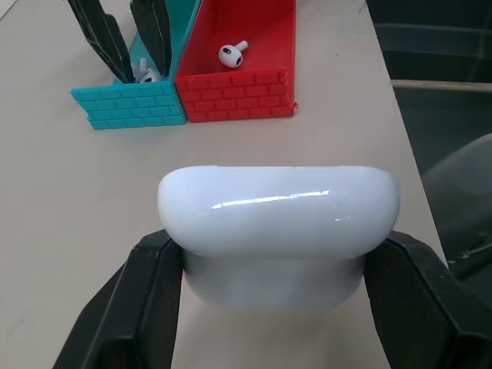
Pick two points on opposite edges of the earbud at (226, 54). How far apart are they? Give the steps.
Real span ≈ 1.6 cm
Edges: (219, 54), (241, 54)
Apparent span = 241 − 219 = 22 px
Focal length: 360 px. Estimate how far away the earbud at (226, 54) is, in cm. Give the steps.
Depth = focal length × real span / apparent span = 360 × 1.6 / 22 = 26.2 cm
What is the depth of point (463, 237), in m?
0.359
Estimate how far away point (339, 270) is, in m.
0.089
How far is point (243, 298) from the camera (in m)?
0.098
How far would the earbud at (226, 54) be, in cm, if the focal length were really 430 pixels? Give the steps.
Depth = focal length × real span / apparent span = 430 × 1.6 / 22 = 31.3 cm
